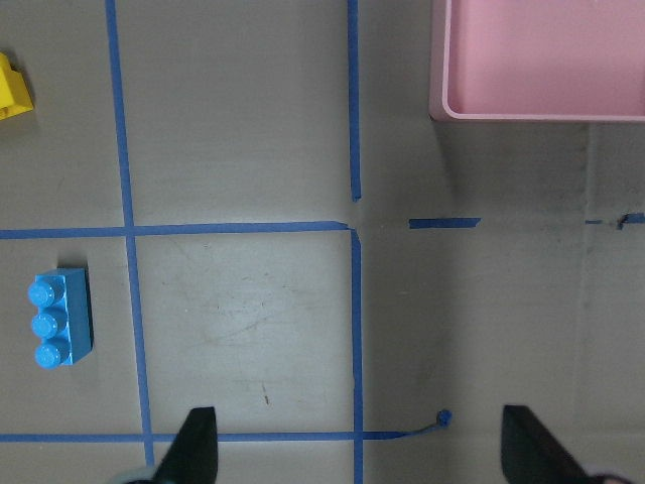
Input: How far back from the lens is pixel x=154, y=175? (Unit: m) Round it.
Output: 0.49
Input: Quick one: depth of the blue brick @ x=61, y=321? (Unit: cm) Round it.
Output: 48
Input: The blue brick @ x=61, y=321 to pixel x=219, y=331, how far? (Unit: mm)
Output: 159
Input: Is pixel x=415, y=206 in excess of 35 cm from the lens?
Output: yep
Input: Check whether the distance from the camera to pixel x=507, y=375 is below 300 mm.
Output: nope
